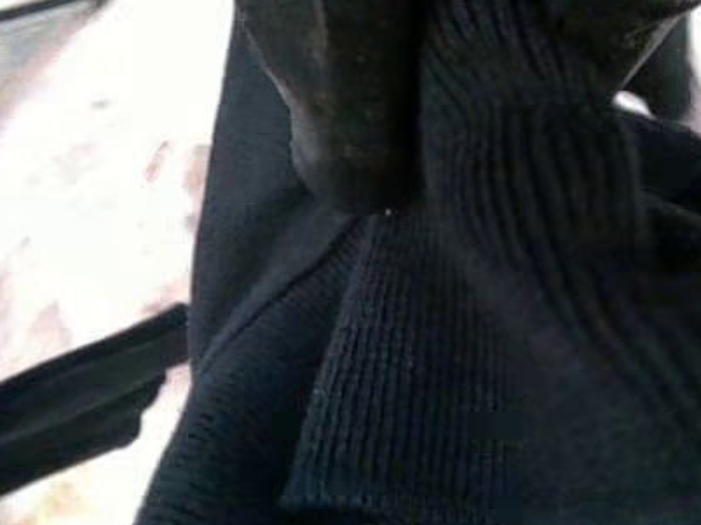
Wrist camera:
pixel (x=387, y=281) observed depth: 73 millimeters
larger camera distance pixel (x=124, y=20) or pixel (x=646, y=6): Pixel (x=124, y=20)
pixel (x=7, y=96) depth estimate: 1058 millimeters
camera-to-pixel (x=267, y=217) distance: 119 millimeters
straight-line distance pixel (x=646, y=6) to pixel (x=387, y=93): 23 millimeters
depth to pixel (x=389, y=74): 61 millimeters
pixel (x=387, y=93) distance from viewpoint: 63 millimeters
